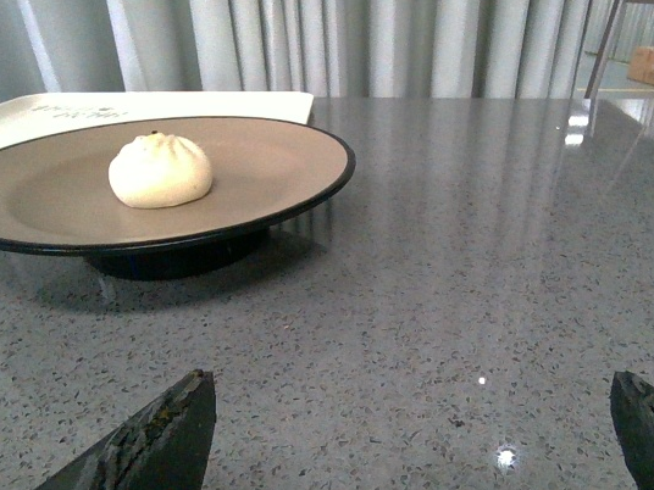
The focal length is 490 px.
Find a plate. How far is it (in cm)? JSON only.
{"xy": [44, 200], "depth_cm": 28.7}
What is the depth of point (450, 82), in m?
0.684
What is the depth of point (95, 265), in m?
0.272
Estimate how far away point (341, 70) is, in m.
0.676
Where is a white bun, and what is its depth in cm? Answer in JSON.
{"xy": [161, 170], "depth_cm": 27.3}
